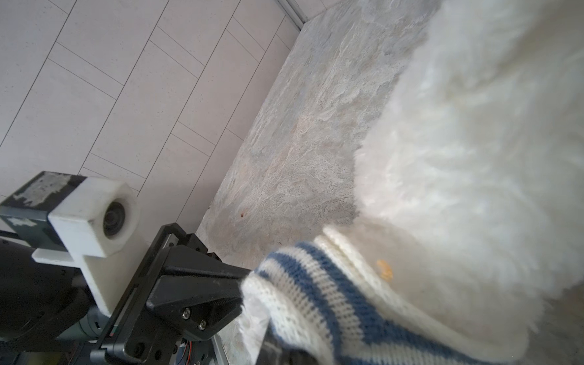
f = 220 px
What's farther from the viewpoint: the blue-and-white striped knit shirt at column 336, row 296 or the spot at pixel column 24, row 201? The spot at pixel column 24, row 201
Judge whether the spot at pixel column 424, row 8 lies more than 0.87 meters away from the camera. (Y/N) N
